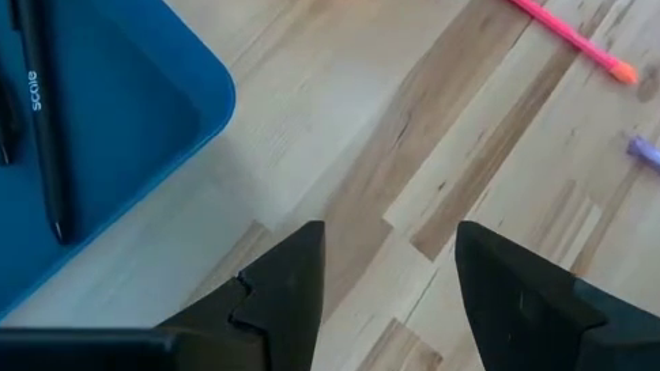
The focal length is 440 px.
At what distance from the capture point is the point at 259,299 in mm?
68

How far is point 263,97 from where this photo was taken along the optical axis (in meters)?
0.247

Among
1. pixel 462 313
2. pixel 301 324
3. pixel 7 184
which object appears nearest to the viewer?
pixel 301 324

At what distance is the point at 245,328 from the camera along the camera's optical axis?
5.9 cm

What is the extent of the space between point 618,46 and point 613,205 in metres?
0.122

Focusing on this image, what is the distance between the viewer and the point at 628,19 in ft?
1.052

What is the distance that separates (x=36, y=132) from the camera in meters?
0.210

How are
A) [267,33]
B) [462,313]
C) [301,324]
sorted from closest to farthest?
[301,324], [267,33], [462,313]

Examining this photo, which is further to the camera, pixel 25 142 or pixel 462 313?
pixel 462 313

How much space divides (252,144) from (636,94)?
0.292 metres

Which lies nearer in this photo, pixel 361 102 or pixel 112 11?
pixel 112 11

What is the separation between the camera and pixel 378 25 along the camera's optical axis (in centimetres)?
26.6

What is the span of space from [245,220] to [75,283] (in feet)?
0.280

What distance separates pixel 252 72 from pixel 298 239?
173 millimetres

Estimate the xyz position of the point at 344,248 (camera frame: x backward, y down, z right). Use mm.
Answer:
(-258, 36, 9)

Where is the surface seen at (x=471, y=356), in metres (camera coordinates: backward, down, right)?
(-0.278, 0.109, 0.090)

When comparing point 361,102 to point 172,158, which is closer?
point 172,158

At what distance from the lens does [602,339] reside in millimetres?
55

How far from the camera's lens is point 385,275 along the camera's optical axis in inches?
10.39

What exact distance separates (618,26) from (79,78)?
1.195ft

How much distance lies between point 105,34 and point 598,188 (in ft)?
1.078

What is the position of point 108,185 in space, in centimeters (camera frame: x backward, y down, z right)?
(-22.4, 0.0, -10.9)

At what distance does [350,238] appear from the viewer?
10.19 inches
